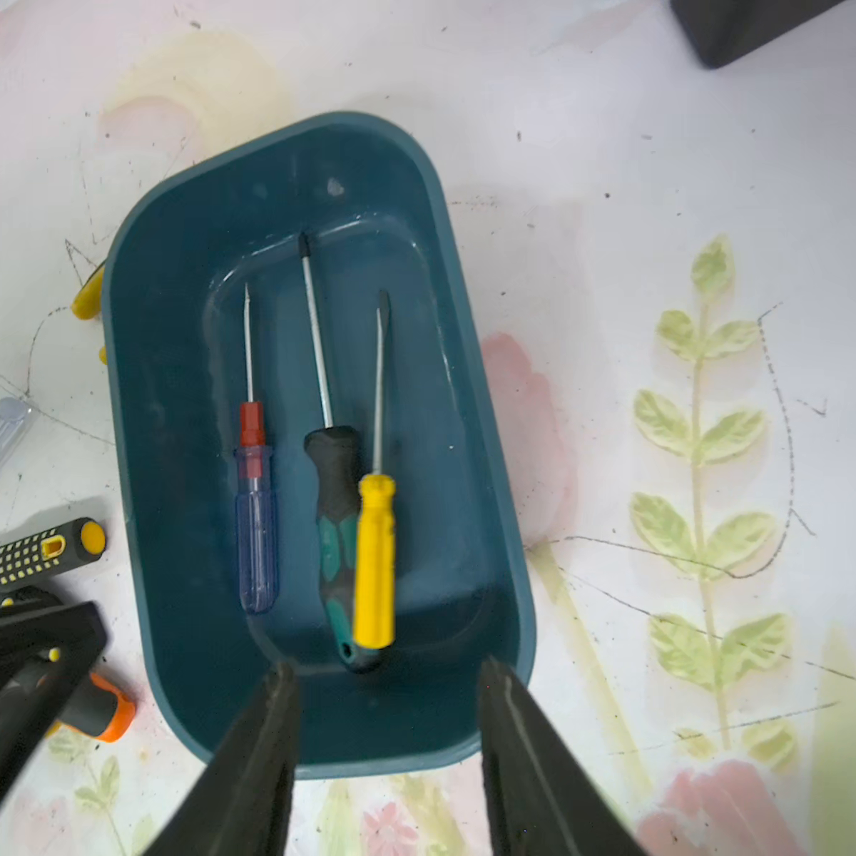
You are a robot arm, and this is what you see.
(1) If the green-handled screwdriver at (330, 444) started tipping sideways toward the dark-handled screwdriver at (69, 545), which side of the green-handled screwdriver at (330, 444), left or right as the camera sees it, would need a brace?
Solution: Left
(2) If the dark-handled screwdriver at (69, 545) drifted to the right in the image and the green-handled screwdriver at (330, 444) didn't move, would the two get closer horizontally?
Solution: Yes
